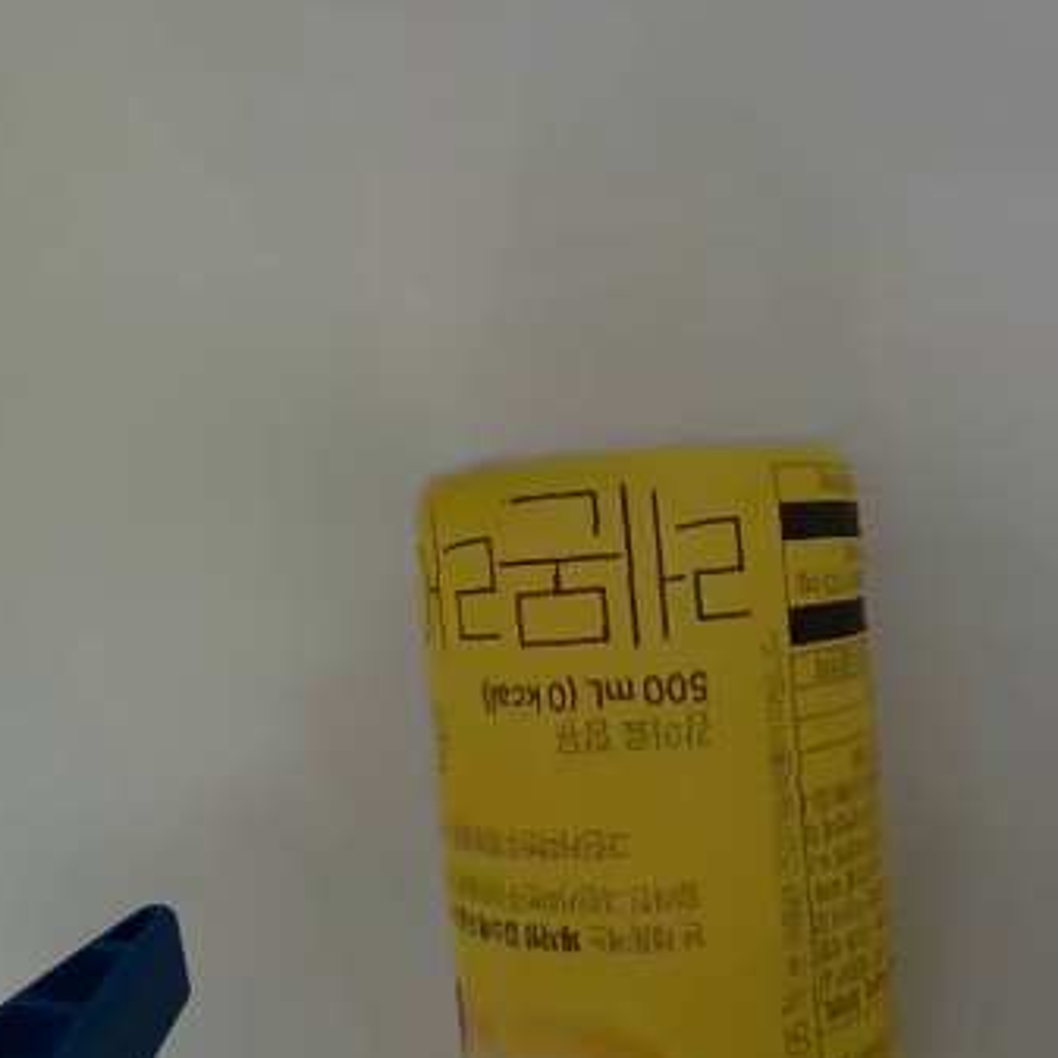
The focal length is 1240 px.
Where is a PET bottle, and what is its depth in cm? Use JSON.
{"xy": [685, 1015], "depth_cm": 15.0}
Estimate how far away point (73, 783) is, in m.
0.24
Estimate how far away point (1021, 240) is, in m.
0.19
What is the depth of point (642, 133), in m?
0.21
